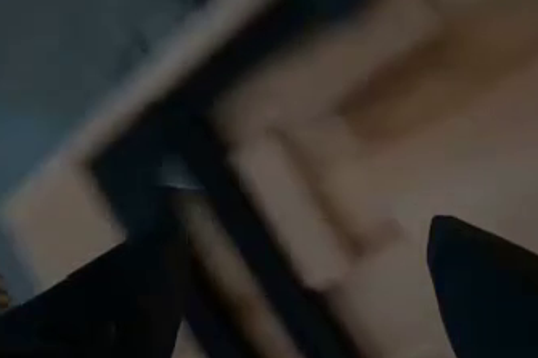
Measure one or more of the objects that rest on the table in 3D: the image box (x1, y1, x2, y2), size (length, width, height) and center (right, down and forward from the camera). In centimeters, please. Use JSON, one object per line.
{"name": "light wooden block", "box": [233, 136, 352, 289], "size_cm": [7.8, 2.5, 1.6], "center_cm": [1.3, 1.4, 25.8]}

